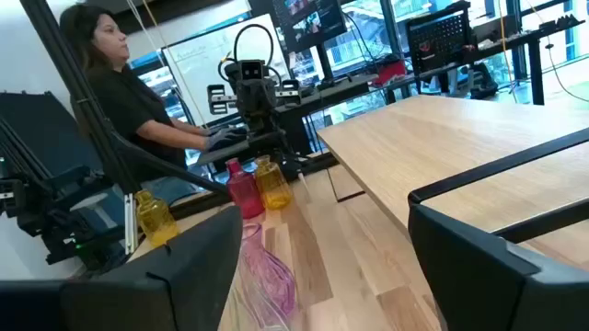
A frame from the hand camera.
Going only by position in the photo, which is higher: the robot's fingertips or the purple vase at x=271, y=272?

The robot's fingertips

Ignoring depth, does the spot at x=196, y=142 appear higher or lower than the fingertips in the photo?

Higher

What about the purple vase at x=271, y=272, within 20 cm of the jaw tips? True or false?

False

